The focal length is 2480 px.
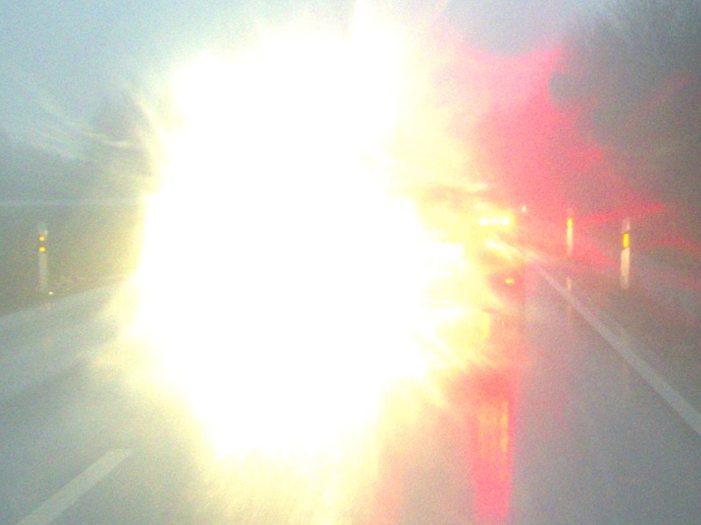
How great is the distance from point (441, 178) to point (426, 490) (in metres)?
2.97

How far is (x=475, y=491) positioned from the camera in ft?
77.8

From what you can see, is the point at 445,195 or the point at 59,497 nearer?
the point at 59,497

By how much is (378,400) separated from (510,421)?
50.6 inches

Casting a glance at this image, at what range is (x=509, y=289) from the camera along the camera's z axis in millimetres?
23777

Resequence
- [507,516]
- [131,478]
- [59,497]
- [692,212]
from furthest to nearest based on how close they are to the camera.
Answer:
[692,212] > [507,516] > [131,478] > [59,497]

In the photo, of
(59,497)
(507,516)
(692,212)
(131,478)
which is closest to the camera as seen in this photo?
(59,497)

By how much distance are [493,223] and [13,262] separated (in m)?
16.9

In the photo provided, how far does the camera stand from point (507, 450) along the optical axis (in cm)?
2366

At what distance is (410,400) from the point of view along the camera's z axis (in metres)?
23.8

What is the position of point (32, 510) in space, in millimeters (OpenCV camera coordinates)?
(-1371, 1065, 10818)

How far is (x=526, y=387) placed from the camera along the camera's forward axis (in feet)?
78.1

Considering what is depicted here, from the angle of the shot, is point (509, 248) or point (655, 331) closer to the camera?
point (509, 248)

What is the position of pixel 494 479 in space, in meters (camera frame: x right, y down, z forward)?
(1.37, 2.06, 23.77)

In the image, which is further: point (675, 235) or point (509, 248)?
point (675, 235)

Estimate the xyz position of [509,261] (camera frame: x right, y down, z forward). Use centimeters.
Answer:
(152, -1, 2376)

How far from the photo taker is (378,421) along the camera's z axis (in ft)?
78.1

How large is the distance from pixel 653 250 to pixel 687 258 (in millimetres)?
525

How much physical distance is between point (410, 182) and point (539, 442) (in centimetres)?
278

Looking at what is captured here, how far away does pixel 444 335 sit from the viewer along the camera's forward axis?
24.0m

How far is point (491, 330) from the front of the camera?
2388 cm

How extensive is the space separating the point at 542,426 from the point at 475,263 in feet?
5.49

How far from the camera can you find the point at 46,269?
3723 cm
